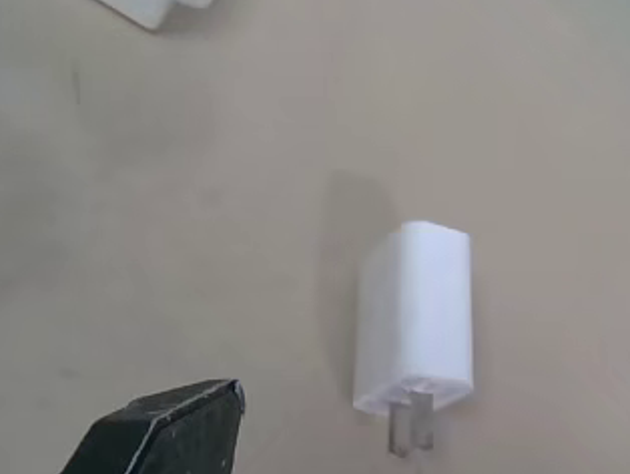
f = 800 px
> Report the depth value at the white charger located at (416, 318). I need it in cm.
I'd estimate 21.1 centimetres.
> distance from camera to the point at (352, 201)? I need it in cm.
26.2 centimetres from the camera.
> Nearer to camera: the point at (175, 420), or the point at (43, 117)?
The closer one is the point at (175, 420).
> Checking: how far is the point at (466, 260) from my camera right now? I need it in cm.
The camera is 22.6 centimetres from the point at (466, 260).
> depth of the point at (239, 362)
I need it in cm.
That's 22.7 centimetres.
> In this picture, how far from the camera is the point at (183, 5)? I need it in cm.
Roughly 26.5 centimetres from the viewpoint.
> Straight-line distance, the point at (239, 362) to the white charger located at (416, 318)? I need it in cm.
Estimated: 5.3 centimetres.
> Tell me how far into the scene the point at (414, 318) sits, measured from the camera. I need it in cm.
Depth: 21.1 centimetres.
